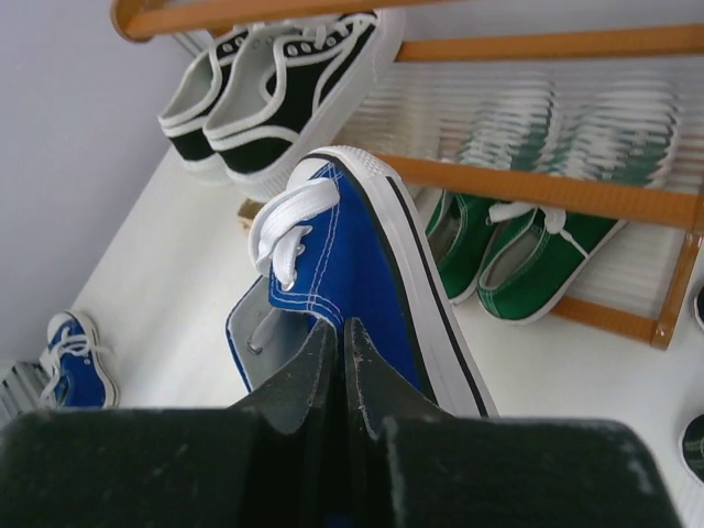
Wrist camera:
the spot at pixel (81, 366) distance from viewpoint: 26.0 in.
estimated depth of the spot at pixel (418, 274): 6.6 in.
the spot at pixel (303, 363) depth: 3.9 in.
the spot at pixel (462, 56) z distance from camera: 14.8 in.
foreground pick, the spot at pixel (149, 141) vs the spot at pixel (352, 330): The spot at pixel (352, 330).
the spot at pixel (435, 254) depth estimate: 15.8 in.
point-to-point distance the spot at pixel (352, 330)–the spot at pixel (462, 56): 13.3 in.
